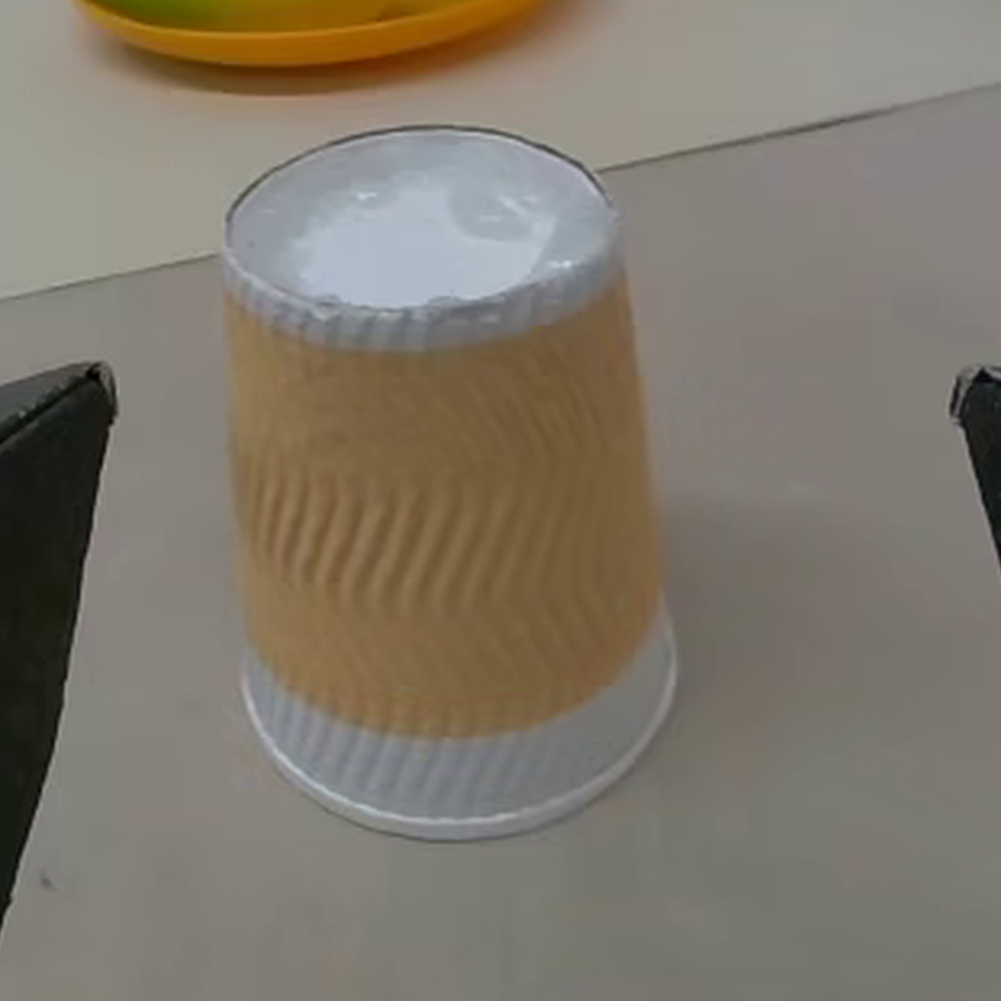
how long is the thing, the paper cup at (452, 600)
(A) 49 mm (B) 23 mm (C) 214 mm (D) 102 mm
(D) 102 mm
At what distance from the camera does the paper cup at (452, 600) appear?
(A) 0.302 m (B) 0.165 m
(B) 0.165 m
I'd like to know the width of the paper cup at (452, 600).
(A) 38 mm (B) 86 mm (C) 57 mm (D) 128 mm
(C) 57 mm
